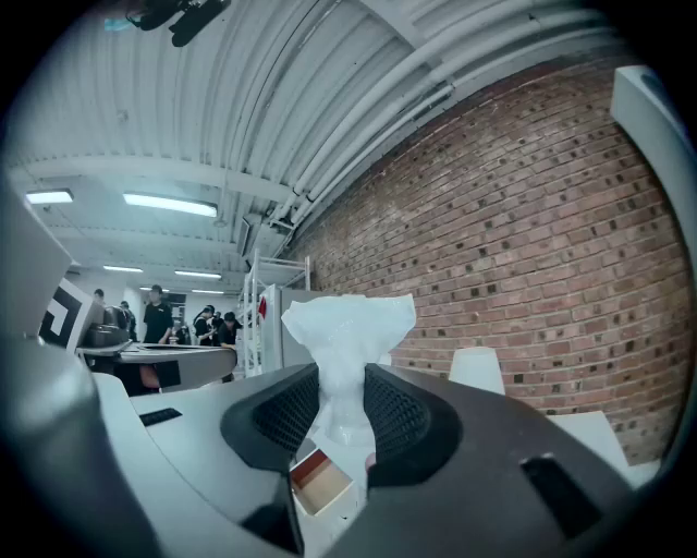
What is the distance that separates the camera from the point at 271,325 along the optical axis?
3.318 ft

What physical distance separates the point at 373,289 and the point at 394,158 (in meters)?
1.03

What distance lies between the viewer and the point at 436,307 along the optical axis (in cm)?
79.8

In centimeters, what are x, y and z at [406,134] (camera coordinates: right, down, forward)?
(46.8, -113.6, 99.0)

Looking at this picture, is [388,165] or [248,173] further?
[248,173]

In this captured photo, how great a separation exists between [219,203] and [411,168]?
224.9cm

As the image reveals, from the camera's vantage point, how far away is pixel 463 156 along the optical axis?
68.3cm

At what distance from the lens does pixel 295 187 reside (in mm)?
1444

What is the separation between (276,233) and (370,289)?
180.8cm

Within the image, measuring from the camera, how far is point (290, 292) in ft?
3.64

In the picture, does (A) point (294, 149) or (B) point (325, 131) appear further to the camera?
(A) point (294, 149)

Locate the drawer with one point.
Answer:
(321,483)

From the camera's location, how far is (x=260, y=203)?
203.1 centimetres

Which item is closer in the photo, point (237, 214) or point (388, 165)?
point (388, 165)

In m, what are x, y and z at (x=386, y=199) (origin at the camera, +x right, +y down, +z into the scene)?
(0.292, -0.596, 1.131)

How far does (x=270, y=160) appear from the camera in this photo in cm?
144.7

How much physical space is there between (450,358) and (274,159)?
2239mm

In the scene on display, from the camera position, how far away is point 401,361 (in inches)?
36.06
